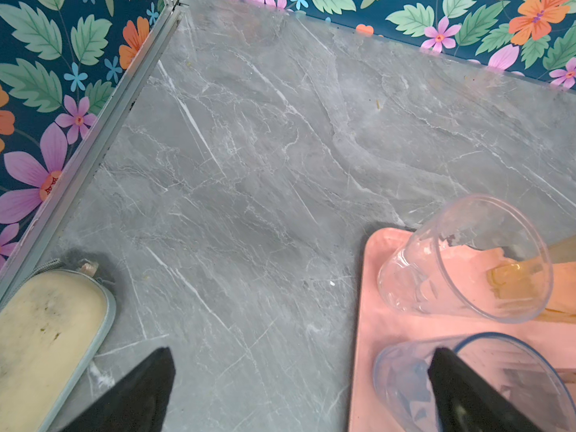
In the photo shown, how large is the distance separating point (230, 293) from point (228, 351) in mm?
52

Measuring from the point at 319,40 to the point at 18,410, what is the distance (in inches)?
20.85

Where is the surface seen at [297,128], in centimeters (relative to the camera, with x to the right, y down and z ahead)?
(1.4, -11.4, 36.9)

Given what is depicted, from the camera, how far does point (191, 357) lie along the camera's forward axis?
26.7 cm

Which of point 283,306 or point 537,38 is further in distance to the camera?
point 537,38

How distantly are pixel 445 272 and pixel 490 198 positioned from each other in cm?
7.0

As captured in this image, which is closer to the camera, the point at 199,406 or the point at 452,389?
the point at 452,389

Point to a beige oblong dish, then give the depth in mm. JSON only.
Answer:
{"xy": [20, 351], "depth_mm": 223}

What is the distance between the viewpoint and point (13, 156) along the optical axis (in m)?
0.314

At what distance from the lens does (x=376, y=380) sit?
0.828ft

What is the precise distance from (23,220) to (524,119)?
0.714 m

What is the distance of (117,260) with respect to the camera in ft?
0.970

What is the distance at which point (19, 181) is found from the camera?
325 mm

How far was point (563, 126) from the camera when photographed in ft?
1.329

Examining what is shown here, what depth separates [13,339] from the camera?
22.5cm

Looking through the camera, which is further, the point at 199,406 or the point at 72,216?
the point at 72,216

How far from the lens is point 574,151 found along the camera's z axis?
38.8 cm

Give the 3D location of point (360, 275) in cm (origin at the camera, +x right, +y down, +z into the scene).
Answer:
(8.4, 6.4, 30.2)
